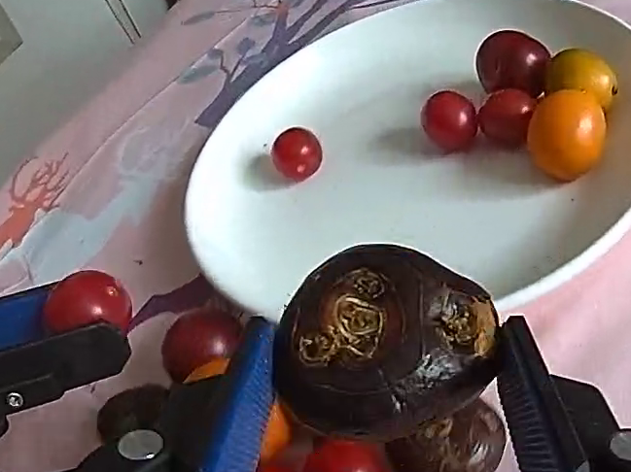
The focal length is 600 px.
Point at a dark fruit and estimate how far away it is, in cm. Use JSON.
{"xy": [390, 340], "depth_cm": 11.3}
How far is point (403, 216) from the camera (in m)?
0.29
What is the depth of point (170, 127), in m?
0.45
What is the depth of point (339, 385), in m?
0.11
